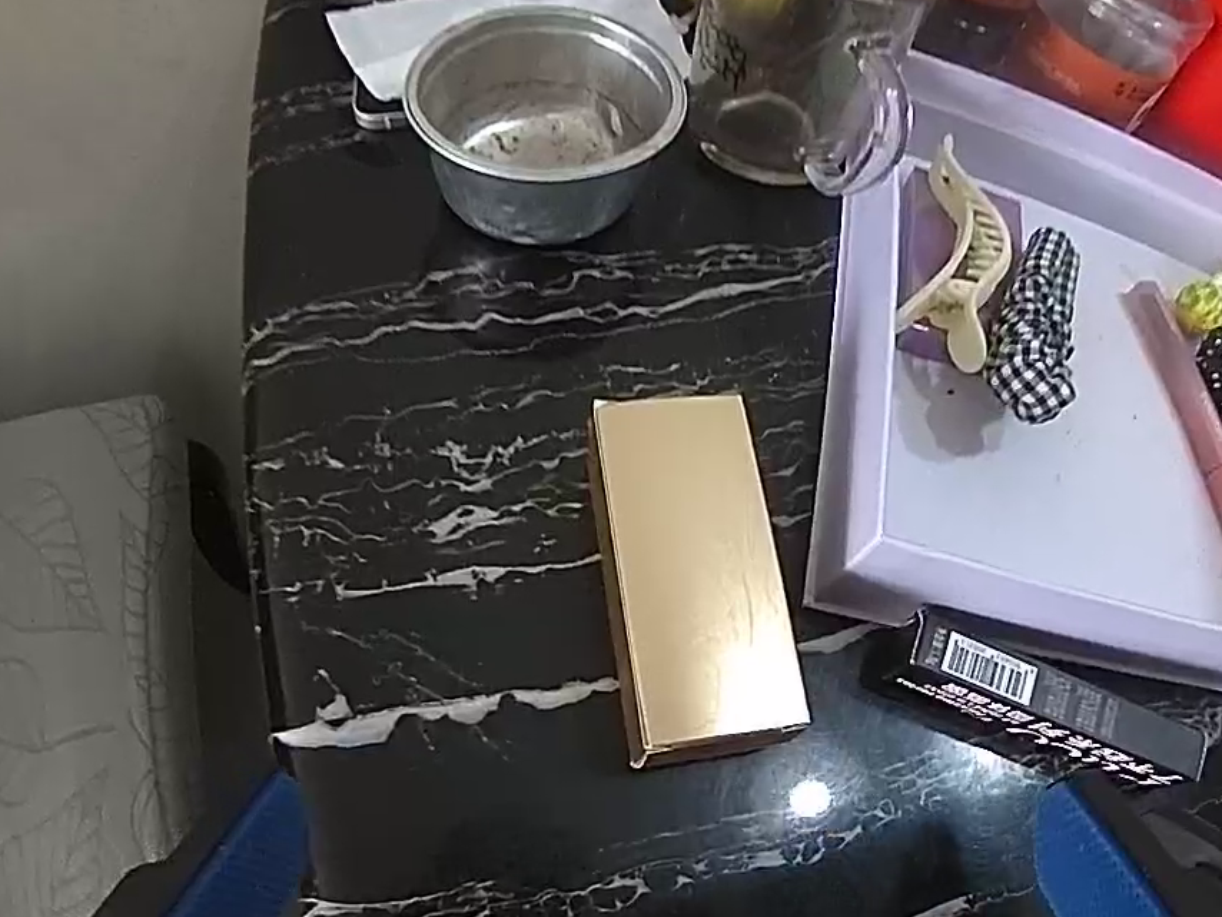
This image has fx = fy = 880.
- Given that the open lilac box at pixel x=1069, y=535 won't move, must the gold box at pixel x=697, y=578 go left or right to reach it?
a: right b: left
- a
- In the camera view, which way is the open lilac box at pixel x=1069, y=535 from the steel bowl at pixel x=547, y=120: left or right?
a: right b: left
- a
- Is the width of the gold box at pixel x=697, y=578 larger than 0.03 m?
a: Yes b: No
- a
